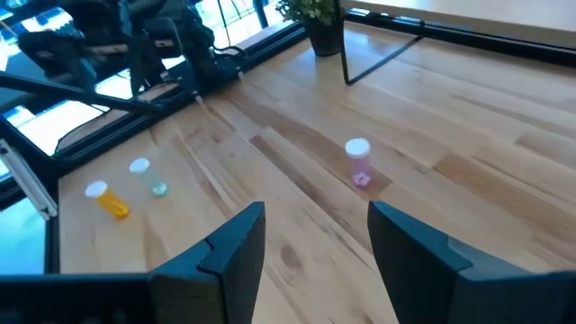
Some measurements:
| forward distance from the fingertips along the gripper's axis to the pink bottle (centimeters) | 21.9 |
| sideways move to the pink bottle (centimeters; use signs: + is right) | 6.1 |
